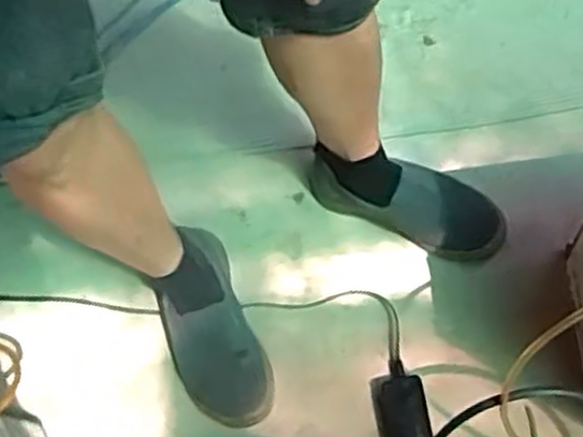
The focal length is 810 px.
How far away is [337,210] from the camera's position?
1.150m

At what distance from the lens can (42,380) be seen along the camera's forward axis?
114.6 cm

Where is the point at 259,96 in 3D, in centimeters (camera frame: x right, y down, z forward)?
(-4.5, -19.3, 132.5)

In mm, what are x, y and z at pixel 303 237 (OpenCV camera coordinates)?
(20, 27, 1144)

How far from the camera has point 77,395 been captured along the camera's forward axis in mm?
1132

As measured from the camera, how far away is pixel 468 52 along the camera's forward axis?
1.212m

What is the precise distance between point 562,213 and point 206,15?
0.638 m

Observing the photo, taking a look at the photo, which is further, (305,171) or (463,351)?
(305,171)

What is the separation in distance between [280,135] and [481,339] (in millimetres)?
481

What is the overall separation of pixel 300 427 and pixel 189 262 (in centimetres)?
25.1

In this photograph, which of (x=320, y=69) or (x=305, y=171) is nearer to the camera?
(x=320, y=69)

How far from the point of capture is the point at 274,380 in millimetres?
1067

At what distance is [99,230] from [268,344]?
1.050 ft

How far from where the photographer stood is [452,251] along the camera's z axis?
1074 mm

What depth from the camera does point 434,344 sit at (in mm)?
1048

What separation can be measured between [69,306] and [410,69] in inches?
23.00

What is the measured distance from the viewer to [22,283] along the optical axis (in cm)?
119.7

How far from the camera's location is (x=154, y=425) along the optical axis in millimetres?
1098

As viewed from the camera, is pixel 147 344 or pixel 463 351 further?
pixel 147 344

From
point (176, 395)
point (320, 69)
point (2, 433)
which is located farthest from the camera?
point (176, 395)

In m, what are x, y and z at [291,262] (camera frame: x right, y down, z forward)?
(0.003, 0.061, 1.132)

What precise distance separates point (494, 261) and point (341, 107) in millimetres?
346

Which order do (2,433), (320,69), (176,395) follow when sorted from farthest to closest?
1. (176,395)
2. (2,433)
3. (320,69)
